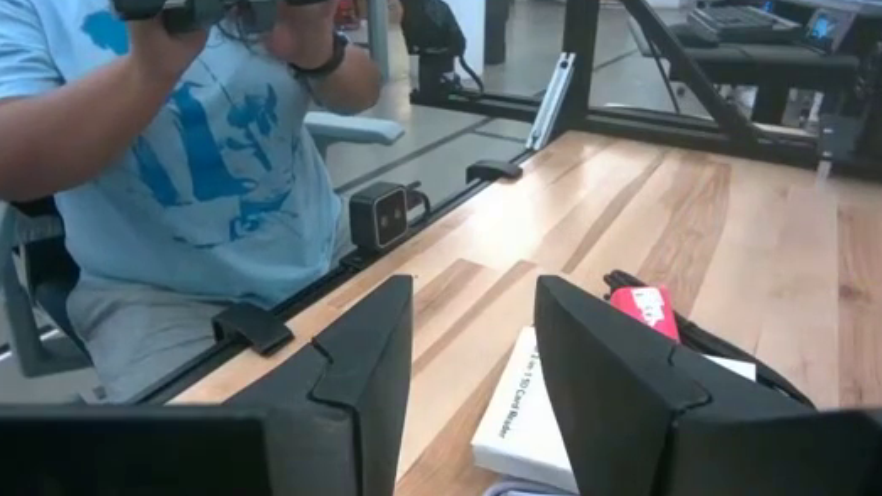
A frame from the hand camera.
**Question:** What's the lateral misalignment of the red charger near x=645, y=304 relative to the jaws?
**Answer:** right: 122 millimetres

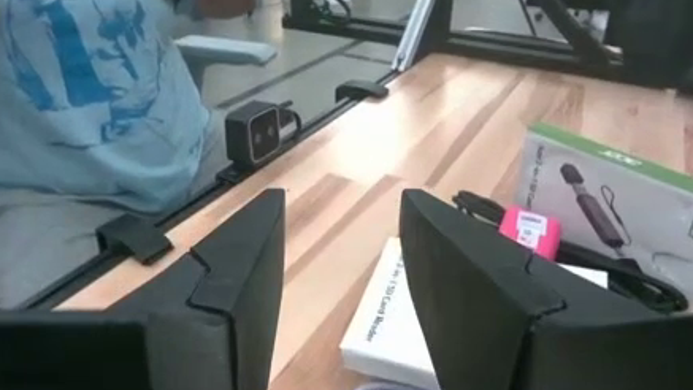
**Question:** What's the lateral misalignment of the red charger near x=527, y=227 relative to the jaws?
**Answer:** right: 132 millimetres

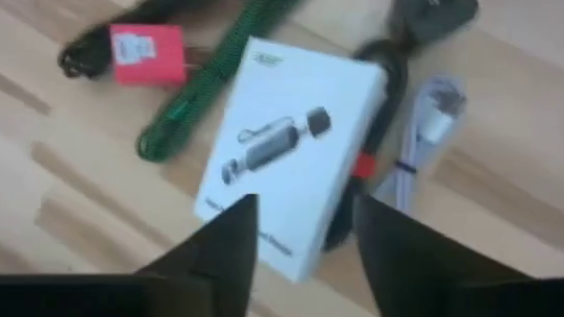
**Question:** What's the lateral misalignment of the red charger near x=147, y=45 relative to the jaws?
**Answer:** left: 83 millimetres

